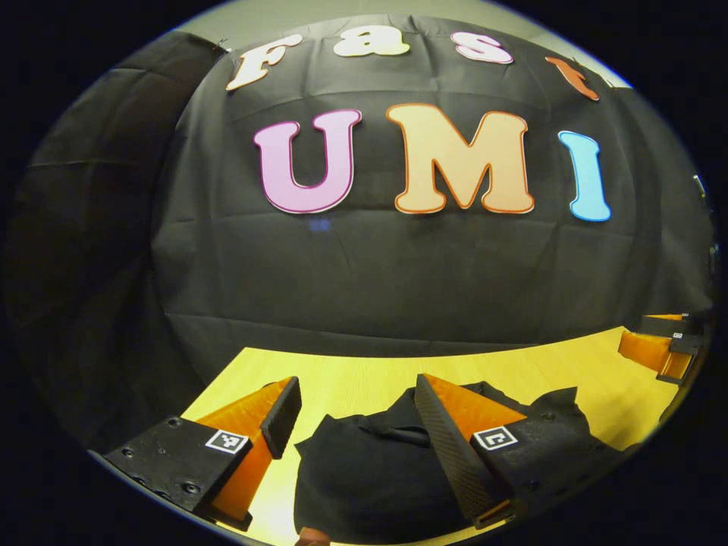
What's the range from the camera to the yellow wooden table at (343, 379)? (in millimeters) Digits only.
397
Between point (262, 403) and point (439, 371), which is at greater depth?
point (439, 371)
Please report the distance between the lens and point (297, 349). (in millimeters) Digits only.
640
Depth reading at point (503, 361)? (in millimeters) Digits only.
416
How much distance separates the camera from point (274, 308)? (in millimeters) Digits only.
621
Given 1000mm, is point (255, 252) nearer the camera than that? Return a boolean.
True
